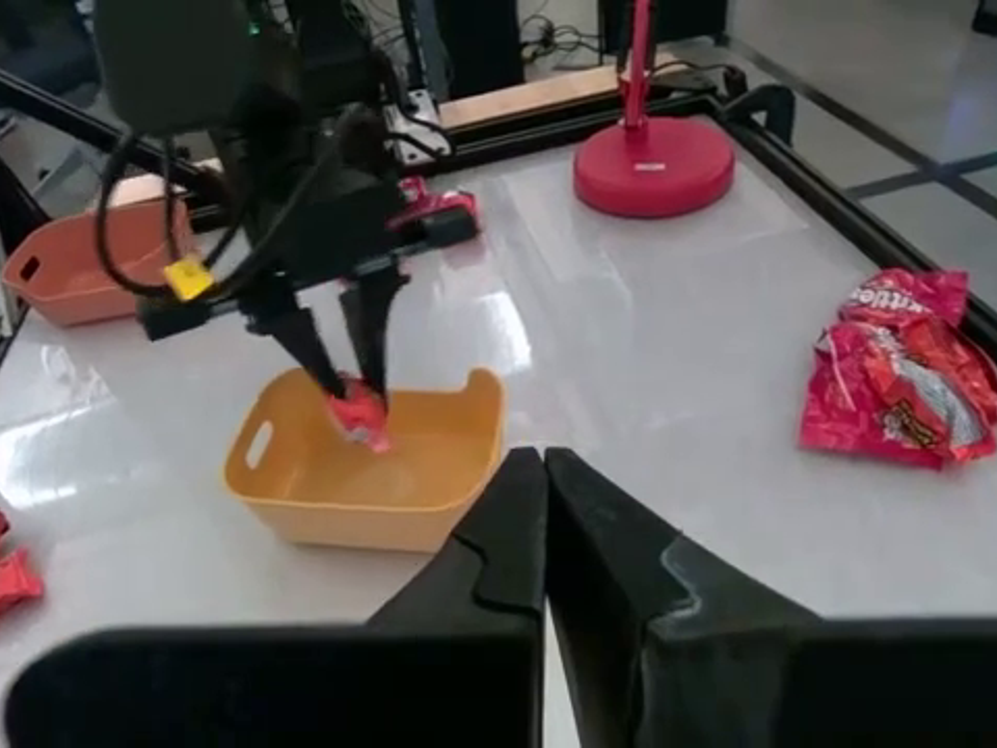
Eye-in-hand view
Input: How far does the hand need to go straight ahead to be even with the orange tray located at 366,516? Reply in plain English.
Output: The orange tray located at 366,516 lies ahead of the gripper tips, along the gripper axis, by 203 mm.
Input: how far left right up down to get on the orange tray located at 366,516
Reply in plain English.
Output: Lining up the fingers on the orange tray located at 366,516 means moving them 70 mm left and 134 mm down.
